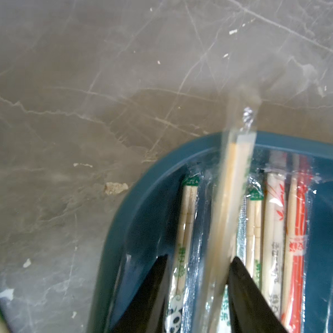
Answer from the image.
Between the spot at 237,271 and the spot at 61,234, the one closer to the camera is the spot at 237,271.
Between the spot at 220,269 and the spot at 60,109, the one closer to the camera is the spot at 220,269.
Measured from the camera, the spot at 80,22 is 5.2 inches away.
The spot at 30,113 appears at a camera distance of 5.3 inches.
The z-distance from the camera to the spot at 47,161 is 5.3 inches.
